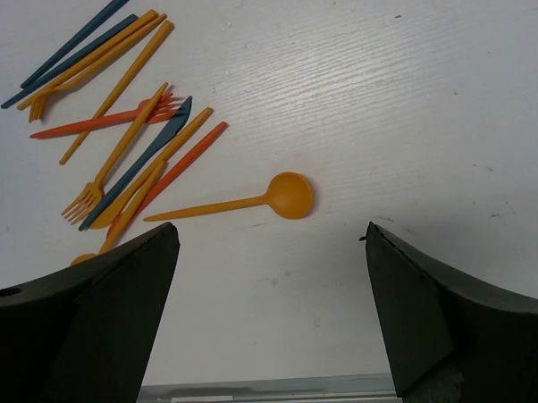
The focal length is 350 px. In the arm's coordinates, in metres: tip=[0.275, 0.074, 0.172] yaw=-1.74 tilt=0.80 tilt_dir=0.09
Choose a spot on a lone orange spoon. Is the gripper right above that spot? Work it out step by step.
Lone orange spoon: pixel (290, 195)
Going straight down, the gripper lands at: (325, 191)
Offset right in the picture ≈ -0.028 m
Offset up in the picture ≈ -0.003 m
Picture right, in the arm's axes = (cos(yaw), sin(yaw)) = (cos(-1.74), sin(-1.74)) = (-0.168, -0.986)
Picture up, in the arm's axes = (-sin(yaw), cos(yaw)) = (0.986, -0.168)
Move = offset right · picture right + offset up · picture up = -0.028 · (-0.168, -0.986) + (-0.003) · (0.986, -0.168) = (0.002, 0.028) m
Target = tip + move = (0.275, 0.074) + (0.002, 0.028) = (0.277, 0.102) m
Length of the move = √(0.002² + 0.028²) = 0.028 m
Lined up (within 0.02 m)? 0.028 ≥ 0.02, so no
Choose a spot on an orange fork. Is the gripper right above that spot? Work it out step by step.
Orange fork: pixel (117, 153)
Going straight down, the gripper lands at: (325, 191)
Offset right in the picture ≈ -0.199 m
Offset up in the picture ≈ 0.032 m
Picture right, in the arm's axes = (cos(yaw), sin(yaw)) = (cos(-1.74), sin(-1.74)) = (-0.168, -0.986)
Picture up, in the arm's axes = (-sin(yaw), cos(yaw)) = (0.986, -0.168)
Move = offset right · picture right + offset up · picture up = -0.199 · (-0.168, -0.986) + 0.032 · (0.986, -0.168) = (0.065, 0.191) m
Target = tip + move = (0.275, 0.074) + (0.065, 0.191) = (0.340, 0.265) m
Length of the move = √(0.065² + 0.191²) = 0.202 m
Lined up (within 0.02 m)? 0.202 ≥ 0.02, so no
